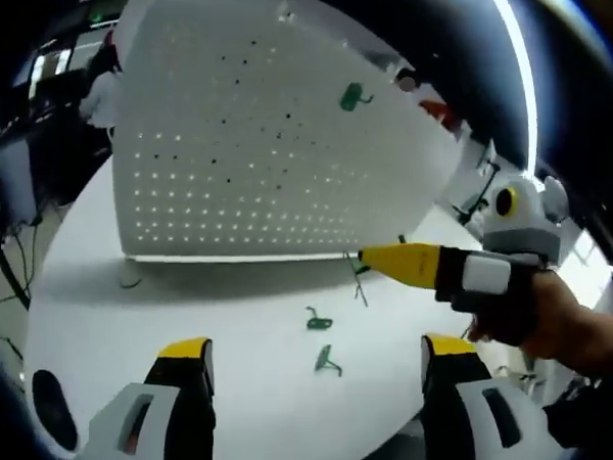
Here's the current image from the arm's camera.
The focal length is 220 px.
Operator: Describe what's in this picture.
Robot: A wide-angle wrist view of a white table with an upright white perforated board, some small green hooks, yellow-tipped gripper fingers at the bottom, and a hand holding another yellow-tipped gripper at the right.
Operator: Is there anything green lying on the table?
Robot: Yes, small green hooks.
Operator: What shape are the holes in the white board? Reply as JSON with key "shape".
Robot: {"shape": "round"}
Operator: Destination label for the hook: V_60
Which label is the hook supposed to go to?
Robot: V_60
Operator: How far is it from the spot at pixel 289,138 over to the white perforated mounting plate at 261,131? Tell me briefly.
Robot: Estimated: 4.2 centimeters.
